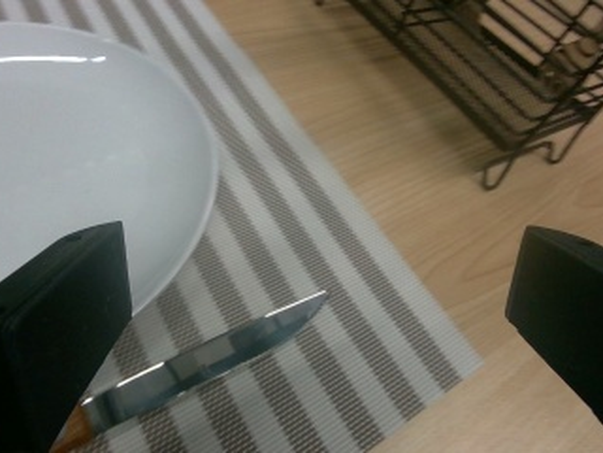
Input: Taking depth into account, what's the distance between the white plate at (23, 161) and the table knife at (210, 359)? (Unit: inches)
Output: approximately 5.3 in
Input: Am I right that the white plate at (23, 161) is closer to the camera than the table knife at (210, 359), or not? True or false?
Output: false
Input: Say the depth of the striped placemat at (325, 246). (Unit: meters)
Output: approximately 0.204 m
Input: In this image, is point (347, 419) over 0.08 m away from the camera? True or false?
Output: true
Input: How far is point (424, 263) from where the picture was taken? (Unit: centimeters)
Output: approximately 21.1 cm
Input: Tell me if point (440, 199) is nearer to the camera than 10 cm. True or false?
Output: false
